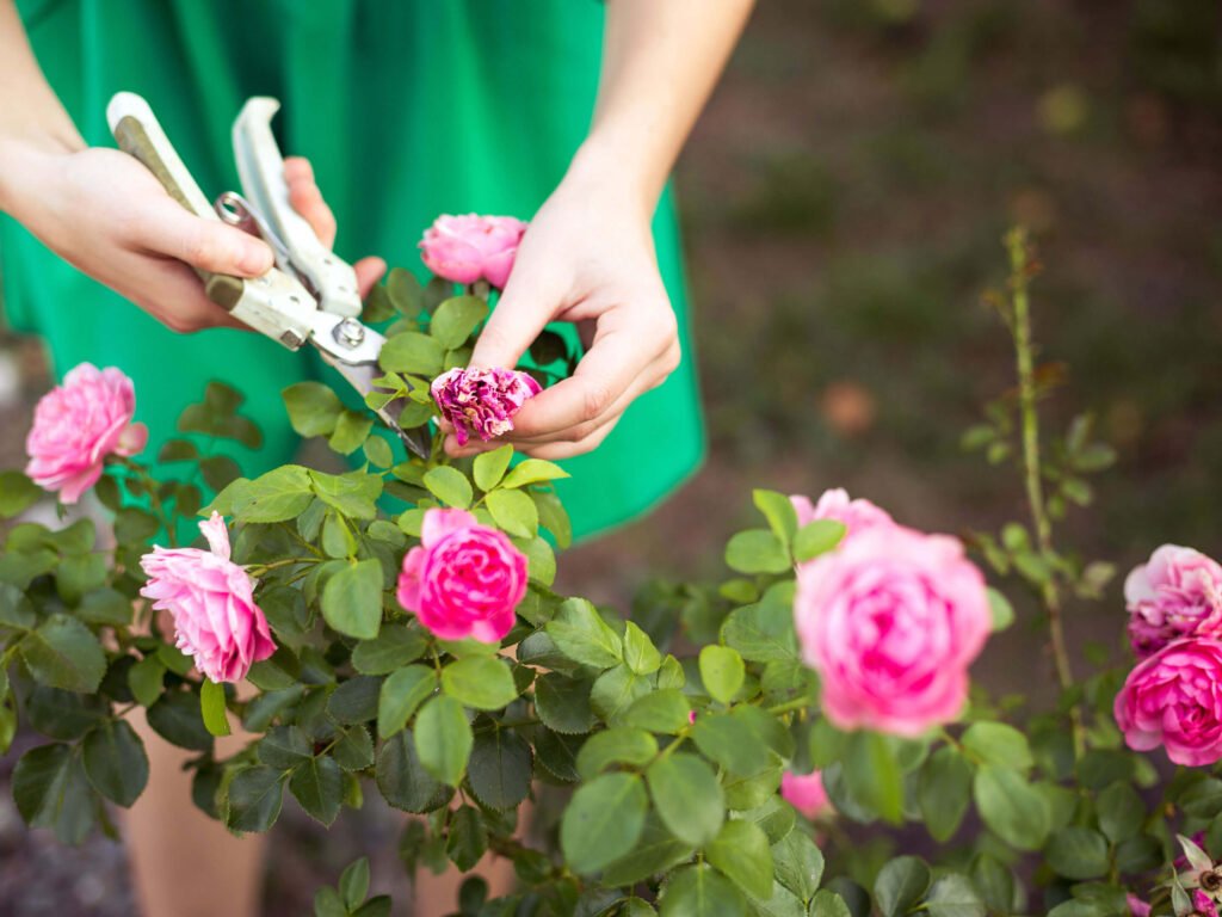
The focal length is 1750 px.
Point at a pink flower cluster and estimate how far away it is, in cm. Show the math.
Location: (889, 620)
Endpoints: (861, 500), (917, 734)
Span in the image = √((917 - 861)² + (734 - 500)²) = 241 px
Physical span ≈ 7.2 cm
Depth = focal length · physical span / span in the image = 1750 · 7.2 / 241 = 52.3 cm
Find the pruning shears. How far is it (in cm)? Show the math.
Location: (297, 250)
Endpoints: (124, 92), (429, 451)
Span in the image = √((429 - 124)² + (451 - 92)²) = 471 px
Physical span ≈ 20.2 cm
Depth = focal length · physical span / span in the image = 1750 · 20.2 / 471 = 75.1 cm
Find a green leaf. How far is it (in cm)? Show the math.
Location: (603, 822)
Endpoints: (571, 866), (635, 774)
Span in the image = √((635 - 571)² + (866 - 774)²) = 112 px
Physical span ≈ 3.6 cm
Depth = focal length · physical span / span in the image = 1750 · 3.6 / 112 = 56.2 cm
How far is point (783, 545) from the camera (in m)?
0.61
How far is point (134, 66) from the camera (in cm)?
89.7
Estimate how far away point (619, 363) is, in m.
0.72
